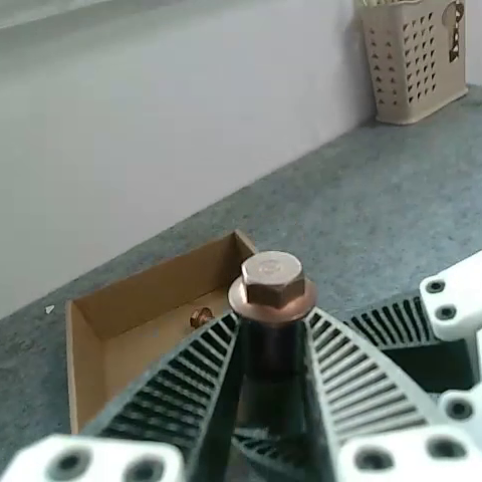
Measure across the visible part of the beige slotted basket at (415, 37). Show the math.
Physical span: about 13.3 cm
Edge pixels: (368, 62), (464, 59)
Apparent span = sqrt((464 - 368)^2 + (62 - 59)^2) = 96 px
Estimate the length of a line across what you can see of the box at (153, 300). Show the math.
Physical span: about 16.9 cm
Edge pixels: (68, 370), (238, 231)
Apparent span = sqrt((238 - 68)^2 + (370 - 231)^2) = 220 px
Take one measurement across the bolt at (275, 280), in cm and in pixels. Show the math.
Physical span: about 1.5 cm
Edge pixels: (242, 280), (304, 280)
Apparent span = 304 - 242 = 62 px
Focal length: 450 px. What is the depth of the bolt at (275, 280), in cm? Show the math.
Depth = focal length * physical span / apparent span = 450 * 1.5 / 62 = 10.9 cm
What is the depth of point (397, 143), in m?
0.586
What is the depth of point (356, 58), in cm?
61.0
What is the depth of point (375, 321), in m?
0.141
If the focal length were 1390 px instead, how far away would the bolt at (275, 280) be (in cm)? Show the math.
Depth = focal length * physical span / apparent span = 1390 * 1.5 / 62 = 33.6 cm
